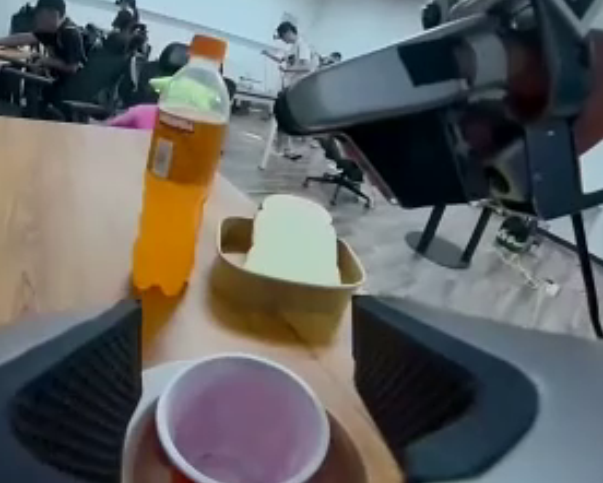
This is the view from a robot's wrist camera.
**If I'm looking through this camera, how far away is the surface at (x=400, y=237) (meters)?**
2.910 m

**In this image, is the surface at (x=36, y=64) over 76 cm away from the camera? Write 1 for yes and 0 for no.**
1

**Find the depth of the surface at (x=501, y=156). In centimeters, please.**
15.2 cm

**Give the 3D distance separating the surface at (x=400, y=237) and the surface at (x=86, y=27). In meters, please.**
3.167 m

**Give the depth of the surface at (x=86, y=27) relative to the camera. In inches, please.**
72.1 in

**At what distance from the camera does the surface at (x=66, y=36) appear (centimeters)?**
164.5 cm

